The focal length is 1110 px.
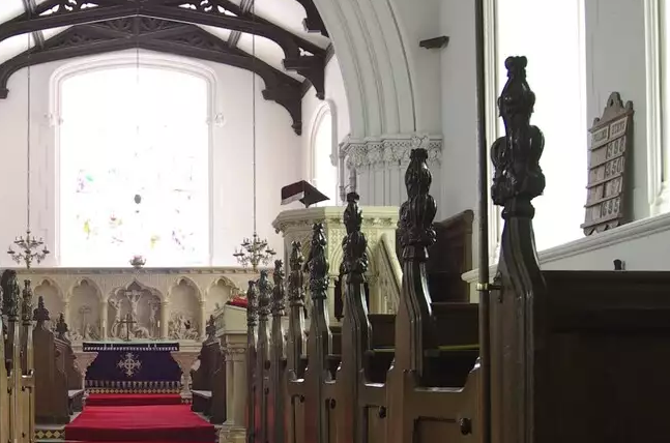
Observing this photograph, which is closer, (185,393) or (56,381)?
(56,381)

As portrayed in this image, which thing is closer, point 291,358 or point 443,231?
point 291,358

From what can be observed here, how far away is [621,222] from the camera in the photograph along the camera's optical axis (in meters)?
6.82

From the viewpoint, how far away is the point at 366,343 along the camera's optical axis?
12.2 ft

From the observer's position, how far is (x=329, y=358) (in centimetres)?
429

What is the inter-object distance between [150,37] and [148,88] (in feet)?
4.30

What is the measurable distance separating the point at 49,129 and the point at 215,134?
3002mm

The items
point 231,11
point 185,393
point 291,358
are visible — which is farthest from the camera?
point 231,11

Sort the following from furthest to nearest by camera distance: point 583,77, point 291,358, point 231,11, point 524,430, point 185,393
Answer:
point 231,11, point 185,393, point 583,77, point 291,358, point 524,430

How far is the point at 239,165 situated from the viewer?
20.1m

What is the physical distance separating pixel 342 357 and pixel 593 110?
3969 millimetres

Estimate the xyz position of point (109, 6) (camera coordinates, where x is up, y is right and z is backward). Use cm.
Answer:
(323, -340, -1678)

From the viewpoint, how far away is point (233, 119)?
798 inches

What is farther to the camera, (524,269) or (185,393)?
(185,393)

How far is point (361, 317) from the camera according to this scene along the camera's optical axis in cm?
378

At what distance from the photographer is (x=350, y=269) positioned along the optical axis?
154 inches

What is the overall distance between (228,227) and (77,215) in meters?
2.74

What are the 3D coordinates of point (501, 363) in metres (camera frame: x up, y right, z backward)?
(-0.29, 0.33, -2.27)

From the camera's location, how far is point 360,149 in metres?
11.7

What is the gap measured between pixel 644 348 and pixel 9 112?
18.6 meters

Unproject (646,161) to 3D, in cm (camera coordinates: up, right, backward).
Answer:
(32, 172, -662)

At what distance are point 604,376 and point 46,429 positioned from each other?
8.35 meters

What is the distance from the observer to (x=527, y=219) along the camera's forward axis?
7.40 ft
